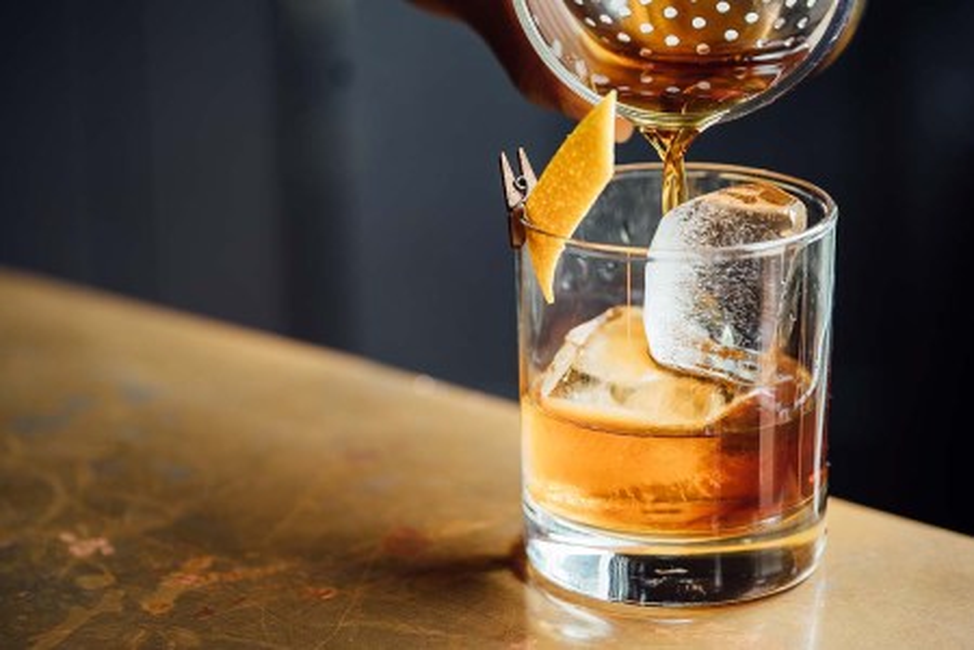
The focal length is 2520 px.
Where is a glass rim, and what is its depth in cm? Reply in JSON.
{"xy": [713, 252], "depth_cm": 63.1}
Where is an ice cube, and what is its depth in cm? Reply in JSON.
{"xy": [717, 284], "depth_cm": 63.5}
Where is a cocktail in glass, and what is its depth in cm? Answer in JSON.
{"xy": [674, 421], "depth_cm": 64.3}
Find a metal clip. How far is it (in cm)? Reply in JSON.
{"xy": [516, 193], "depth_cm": 67.3}
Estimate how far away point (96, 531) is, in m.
0.725
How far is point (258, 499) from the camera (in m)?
0.746
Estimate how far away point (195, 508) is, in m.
0.741
